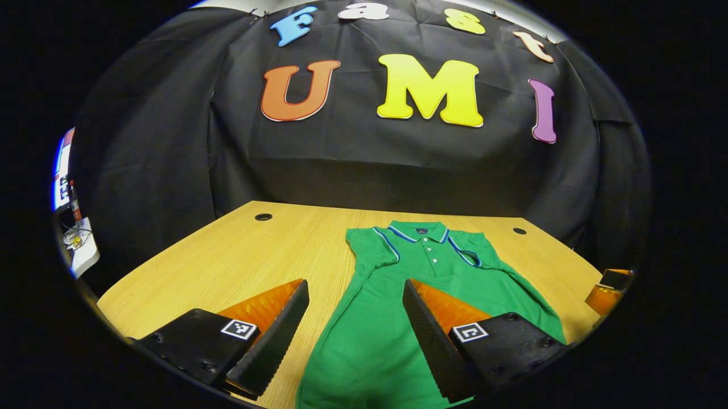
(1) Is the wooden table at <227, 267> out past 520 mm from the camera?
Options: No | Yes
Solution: No
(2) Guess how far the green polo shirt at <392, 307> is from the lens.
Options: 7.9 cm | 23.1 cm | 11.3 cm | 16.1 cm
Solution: 23.1 cm
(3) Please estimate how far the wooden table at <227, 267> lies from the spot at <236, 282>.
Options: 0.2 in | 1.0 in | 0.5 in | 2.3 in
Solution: 2.3 in
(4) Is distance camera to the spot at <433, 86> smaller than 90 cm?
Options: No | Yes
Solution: Yes
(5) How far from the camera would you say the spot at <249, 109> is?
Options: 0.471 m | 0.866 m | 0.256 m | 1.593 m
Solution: 0.471 m
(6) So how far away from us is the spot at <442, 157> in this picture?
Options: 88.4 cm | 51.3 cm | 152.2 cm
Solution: 51.3 cm
